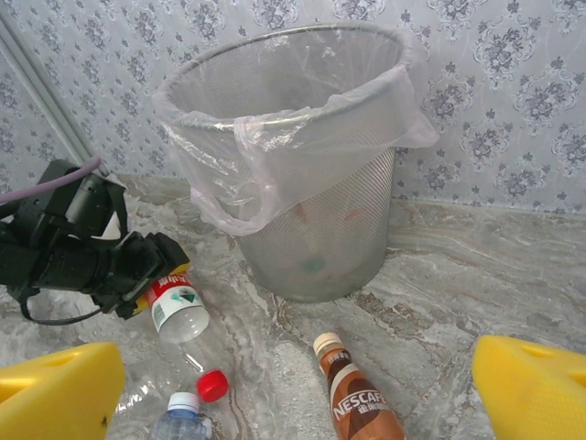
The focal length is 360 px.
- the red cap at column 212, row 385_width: 1.2 inches
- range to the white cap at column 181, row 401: 14.6 inches
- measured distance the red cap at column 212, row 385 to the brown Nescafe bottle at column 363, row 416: 6.2 inches
